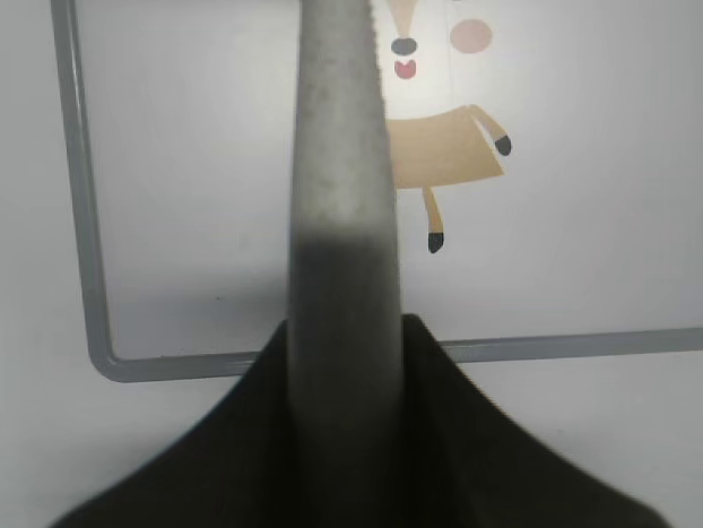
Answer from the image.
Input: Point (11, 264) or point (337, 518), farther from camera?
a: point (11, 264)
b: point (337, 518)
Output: a: point (11, 264)
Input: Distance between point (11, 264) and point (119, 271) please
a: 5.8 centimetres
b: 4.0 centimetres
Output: b: 4.0 centimetres
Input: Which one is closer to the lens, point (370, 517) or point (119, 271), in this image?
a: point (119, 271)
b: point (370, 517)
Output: b: point (370, 517)
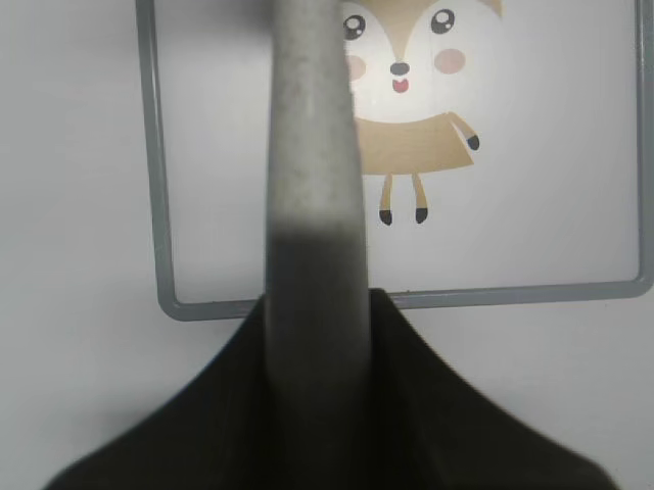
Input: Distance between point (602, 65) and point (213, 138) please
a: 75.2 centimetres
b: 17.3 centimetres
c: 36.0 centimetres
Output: b: 17.3 centimetres
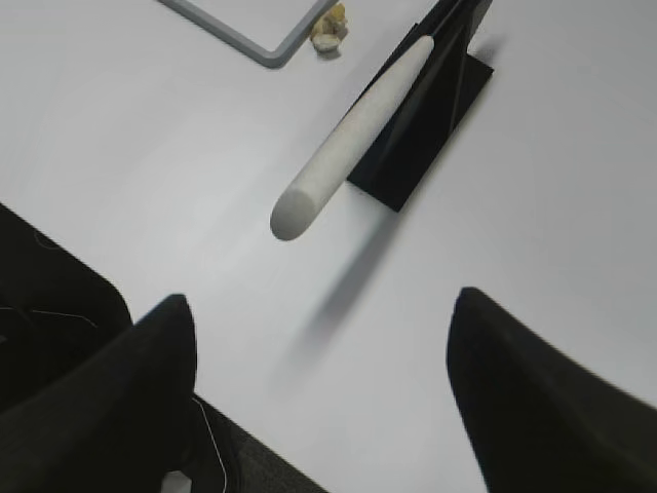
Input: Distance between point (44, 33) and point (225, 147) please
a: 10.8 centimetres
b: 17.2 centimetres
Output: b: 17.2 centimetres
